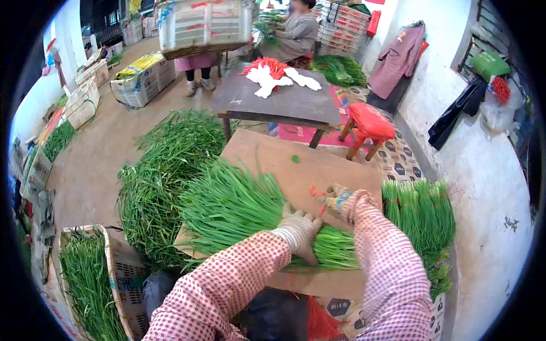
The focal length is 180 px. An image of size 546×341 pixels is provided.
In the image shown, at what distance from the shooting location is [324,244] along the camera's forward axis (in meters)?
0.370

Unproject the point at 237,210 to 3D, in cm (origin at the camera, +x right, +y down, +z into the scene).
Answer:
(-9.4, 11.2, 42.5)

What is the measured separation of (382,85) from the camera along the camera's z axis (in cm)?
146.8

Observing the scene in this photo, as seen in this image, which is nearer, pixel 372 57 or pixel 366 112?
pixel 366 112

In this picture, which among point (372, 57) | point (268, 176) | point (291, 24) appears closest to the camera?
point (268, 176)

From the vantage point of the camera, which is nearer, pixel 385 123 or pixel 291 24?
pixel 385 123

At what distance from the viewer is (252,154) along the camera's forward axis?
0.590 m

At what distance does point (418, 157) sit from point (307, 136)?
1.166 m

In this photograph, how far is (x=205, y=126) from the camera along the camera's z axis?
3.809ft

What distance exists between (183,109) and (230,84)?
73.1 cm

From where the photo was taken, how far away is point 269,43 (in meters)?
1.320

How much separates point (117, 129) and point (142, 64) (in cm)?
69.4

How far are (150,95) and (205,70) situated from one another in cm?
61.0

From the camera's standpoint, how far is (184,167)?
2.814 ft

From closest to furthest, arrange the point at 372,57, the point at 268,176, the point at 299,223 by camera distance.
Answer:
the point at 299,223
the point at 268,176
the point at 372,57

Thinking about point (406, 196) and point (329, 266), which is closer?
point (329, 266)

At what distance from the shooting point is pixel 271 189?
20.20 inches

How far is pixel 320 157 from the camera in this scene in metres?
0.604

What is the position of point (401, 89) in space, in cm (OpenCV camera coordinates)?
(133.6, -81.9, 135.1)

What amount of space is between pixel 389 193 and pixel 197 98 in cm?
167.5

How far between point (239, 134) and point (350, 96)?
1612mm

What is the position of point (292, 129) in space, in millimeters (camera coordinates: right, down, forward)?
(125, -270, 1243)

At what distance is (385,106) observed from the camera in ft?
5.312
